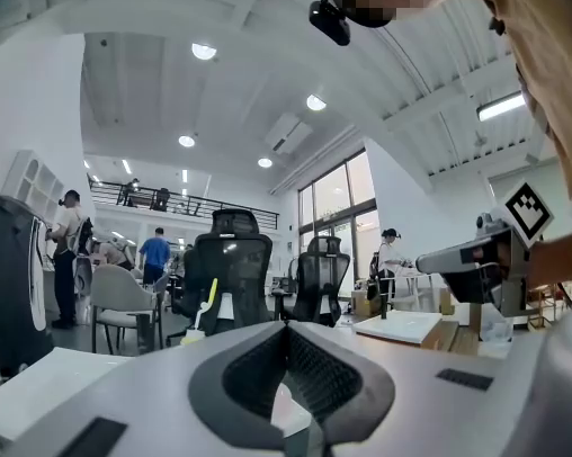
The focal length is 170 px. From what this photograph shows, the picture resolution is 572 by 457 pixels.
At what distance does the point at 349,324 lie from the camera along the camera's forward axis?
92.88 inches

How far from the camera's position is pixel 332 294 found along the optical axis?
55.77 inches

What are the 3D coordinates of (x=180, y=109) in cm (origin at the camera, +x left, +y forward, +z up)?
(308.8, 404.1, 359.6)

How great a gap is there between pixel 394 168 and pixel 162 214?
6.507 m

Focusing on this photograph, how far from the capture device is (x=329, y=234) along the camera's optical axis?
5.230 metres

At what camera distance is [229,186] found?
6231 mm

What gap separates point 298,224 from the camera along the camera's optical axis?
20.779 ft

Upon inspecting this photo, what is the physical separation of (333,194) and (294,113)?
8.949ft

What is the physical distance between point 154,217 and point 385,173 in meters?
6.576

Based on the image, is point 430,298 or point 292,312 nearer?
point 292,312

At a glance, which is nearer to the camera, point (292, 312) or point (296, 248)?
point (292, 312)

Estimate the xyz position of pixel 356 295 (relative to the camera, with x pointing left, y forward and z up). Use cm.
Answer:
(-143.7, 316.2, -134.8)

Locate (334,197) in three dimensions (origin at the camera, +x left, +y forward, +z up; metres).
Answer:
(-1.544, 5.252, 0.987)

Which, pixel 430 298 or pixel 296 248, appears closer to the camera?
pixel 430 298

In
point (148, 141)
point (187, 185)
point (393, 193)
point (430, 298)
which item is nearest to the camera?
point (430, 298)

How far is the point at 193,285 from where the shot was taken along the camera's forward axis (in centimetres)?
141.1

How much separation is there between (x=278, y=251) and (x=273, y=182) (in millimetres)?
2841

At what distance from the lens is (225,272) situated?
0.979m

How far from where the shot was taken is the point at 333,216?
16.832 ft

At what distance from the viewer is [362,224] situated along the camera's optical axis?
4451 millimetres

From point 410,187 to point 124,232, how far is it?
7752mm

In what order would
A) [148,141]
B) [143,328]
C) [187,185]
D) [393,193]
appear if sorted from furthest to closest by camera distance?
[187,185] > [148,141] > [393,193] > [143,328]

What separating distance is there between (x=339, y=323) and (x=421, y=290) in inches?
65.72
